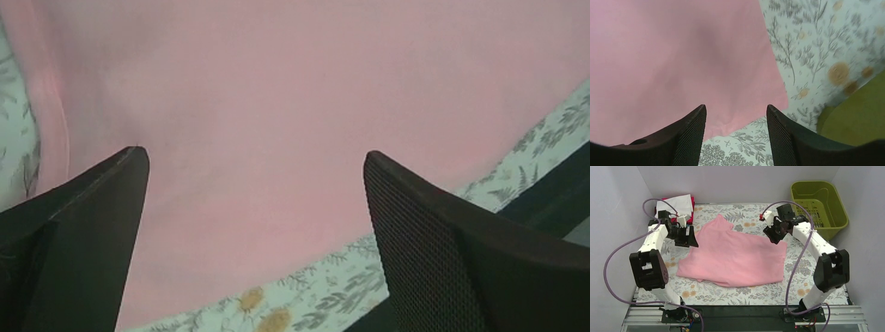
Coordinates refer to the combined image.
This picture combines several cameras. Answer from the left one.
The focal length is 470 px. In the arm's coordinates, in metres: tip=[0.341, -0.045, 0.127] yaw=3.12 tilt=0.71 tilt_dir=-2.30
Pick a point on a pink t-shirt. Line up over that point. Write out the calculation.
Pink t-shirt: pixel (302, 13)
Going straight down, the gripper lands at: (151, 71)
Error right in the image ≈ 0.090 m
Error up in the image ≈ 0.022 m
Image right, in the arm's axes = (cos(yaw), sin(yaw)) = (cos(3.12), sin(3.12)) = (-1.000, 0.022)
Image up, in the arm's axes = (-sin(yaw), cos(yaw)) = (-0.022, -1.000)
Move = error right × image right + error up × image up = 0.090 × (-1.000, 0.022) + 0.022 × (-0.022, -1.000) = (-0.090, -0.020) m
Target = tip + move = (0.341, -0.045) + (-0.090, -0.020) = (0.251, -0.065) m
Length of the move = √((-0.090)² + (-0.020)²) = 0.092 m
Already lined up (within 0.02 m)? 0.092 ≥ 0.02, so no
